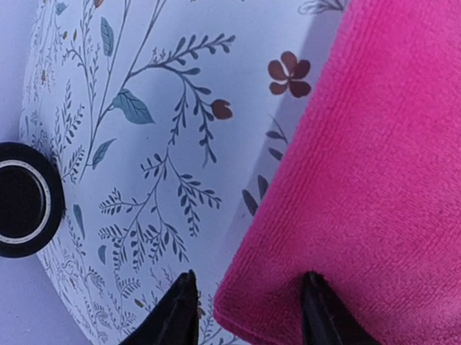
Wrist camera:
**how do i move the hand so it points straight at the towel at (392,199), left/right and up/down
Roughly is fine.**
right: 42 millimetres / up: 39 millimetres

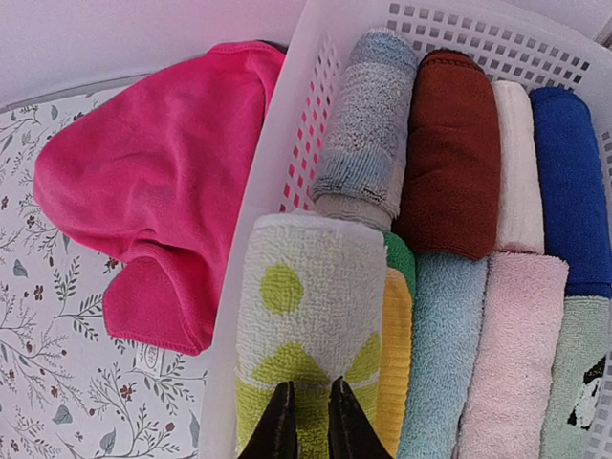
**how do i move the hand so it points straight at the cloth at (577,233), left/right and up/down
Roughly is fine.**
right: 172 millimetres / up: 15 millimetres

